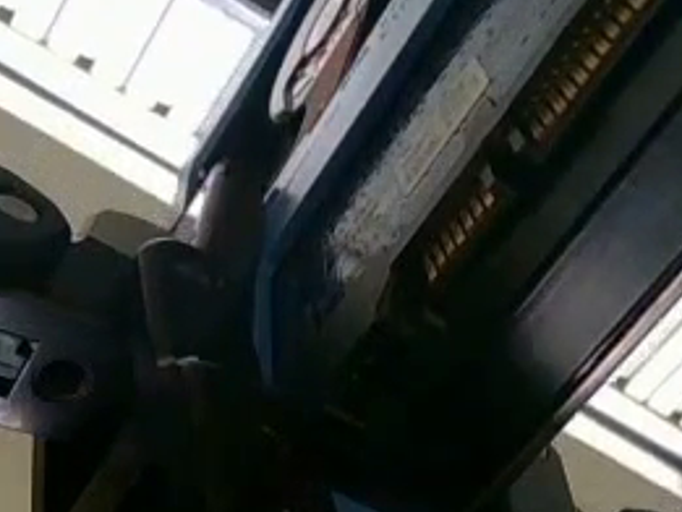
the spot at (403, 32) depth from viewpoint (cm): 13.4
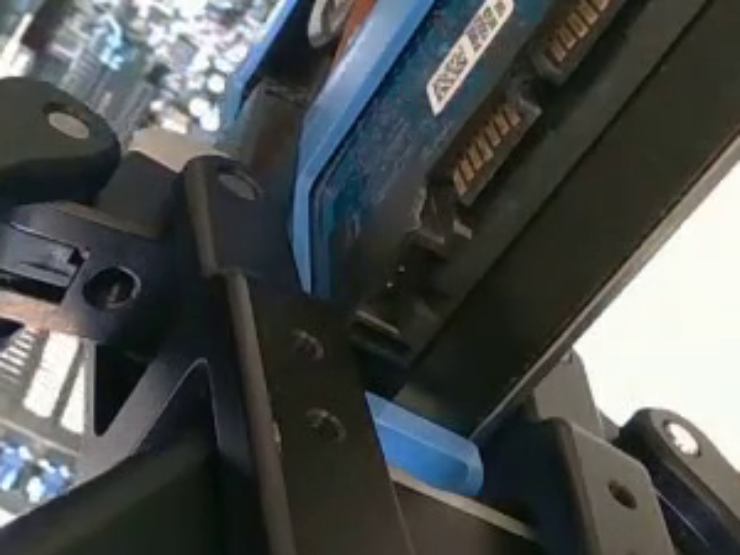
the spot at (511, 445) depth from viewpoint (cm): 11.2
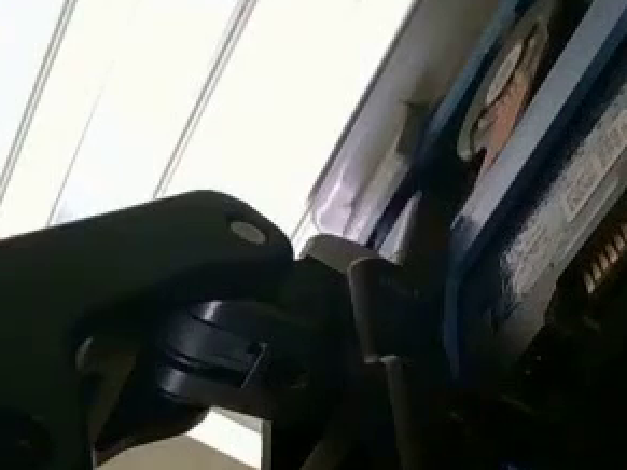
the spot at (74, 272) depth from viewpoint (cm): 9.3
